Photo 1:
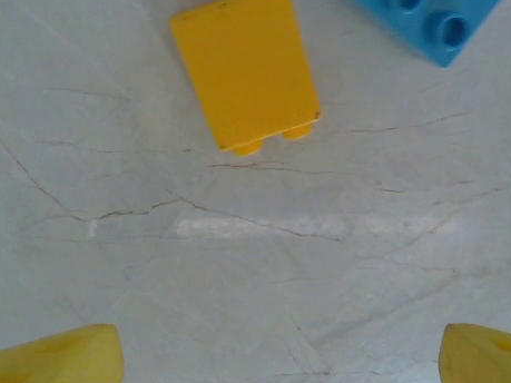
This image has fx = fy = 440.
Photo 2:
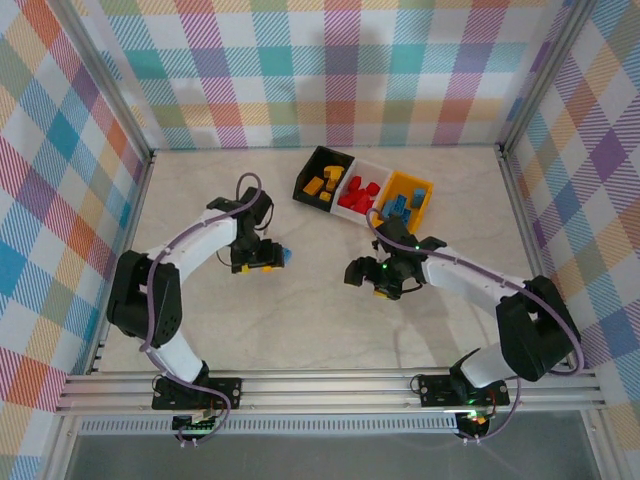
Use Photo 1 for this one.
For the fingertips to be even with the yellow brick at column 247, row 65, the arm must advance fifty millimetres.
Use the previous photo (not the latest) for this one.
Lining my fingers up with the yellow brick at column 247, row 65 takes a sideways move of nine millimetres left.
